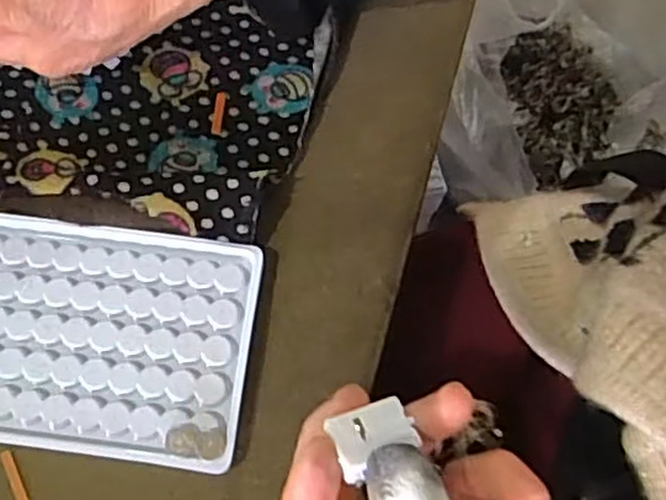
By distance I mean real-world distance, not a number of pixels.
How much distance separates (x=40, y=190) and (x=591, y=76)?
3.000 feet

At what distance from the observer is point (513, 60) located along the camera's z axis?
106.7 cm

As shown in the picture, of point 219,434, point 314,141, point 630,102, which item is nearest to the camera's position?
point 219,434

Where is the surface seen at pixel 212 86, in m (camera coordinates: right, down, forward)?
(-0.058, -0.079, 0.351)

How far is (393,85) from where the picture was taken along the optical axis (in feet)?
1.212

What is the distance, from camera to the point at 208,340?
29.8cm

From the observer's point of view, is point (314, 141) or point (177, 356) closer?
point (177, 356)

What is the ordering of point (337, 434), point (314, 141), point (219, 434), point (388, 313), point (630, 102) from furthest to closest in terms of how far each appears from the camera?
1. point (630, 102)
2. point (314, 141)
3. point (388, 313)
4. point (219, 434)
5. point (337, 434)

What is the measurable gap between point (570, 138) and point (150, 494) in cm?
90.0

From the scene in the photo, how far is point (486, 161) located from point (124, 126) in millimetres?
662

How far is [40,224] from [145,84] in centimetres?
8.7

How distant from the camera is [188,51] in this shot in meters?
0.358

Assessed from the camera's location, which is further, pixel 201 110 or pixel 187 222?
pixel 201 110

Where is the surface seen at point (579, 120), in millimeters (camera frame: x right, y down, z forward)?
(345, -182, 1047)

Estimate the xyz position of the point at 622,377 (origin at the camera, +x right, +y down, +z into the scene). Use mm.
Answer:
(100, 44, 259)

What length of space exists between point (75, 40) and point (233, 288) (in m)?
0.126

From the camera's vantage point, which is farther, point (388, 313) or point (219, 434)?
point (388, 313)

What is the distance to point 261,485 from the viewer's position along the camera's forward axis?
284mm

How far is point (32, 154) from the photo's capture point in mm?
328

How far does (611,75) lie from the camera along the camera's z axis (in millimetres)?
1060

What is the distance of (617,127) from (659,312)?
85.6 cm

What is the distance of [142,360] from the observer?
0.292m

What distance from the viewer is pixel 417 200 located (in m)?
0.346
